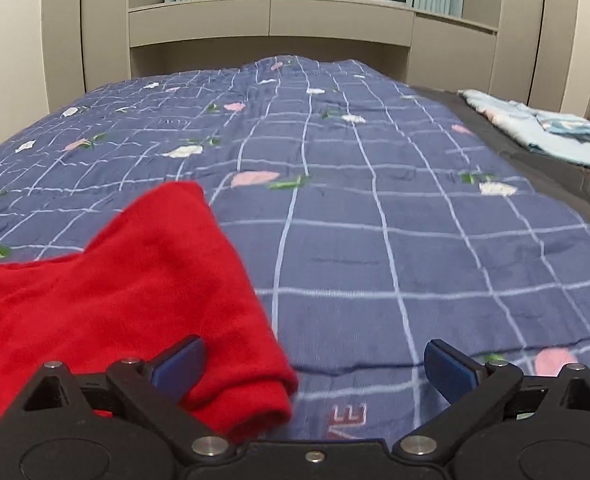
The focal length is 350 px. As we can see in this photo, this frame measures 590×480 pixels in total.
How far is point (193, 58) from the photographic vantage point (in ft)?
5.280

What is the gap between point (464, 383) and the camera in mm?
93

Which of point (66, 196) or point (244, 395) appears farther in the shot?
point (66, 196)

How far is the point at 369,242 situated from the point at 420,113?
0.410 metres

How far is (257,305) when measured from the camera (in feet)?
0.495

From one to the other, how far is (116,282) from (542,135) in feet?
2.872

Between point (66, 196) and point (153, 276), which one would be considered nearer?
point (153, 276)

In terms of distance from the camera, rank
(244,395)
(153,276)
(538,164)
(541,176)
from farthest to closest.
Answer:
(538,164) > (541,176) > (153,276) > (244,395)

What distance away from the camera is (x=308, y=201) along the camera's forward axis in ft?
0.883

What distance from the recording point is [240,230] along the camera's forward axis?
23.5cm

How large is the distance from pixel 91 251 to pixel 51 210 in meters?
0.163

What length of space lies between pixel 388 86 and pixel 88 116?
0.670m

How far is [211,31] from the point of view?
4.580 feet

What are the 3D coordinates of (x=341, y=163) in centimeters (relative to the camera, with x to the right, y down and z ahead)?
(4.6, -7.7, 35.1)

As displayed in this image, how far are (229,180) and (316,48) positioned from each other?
1.517 metres

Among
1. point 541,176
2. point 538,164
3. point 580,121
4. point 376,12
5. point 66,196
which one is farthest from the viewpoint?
point 376,12

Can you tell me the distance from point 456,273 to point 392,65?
1.652 m

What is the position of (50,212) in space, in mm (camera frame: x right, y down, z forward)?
(-240, -30, 289)

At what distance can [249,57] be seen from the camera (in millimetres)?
1590

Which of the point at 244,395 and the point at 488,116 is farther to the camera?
the point at 488,116

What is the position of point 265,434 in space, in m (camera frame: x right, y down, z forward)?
(-0.012, 0.070, 0.115)

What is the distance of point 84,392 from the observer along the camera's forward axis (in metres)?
0.075

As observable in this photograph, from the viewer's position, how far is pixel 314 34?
1.415 meters
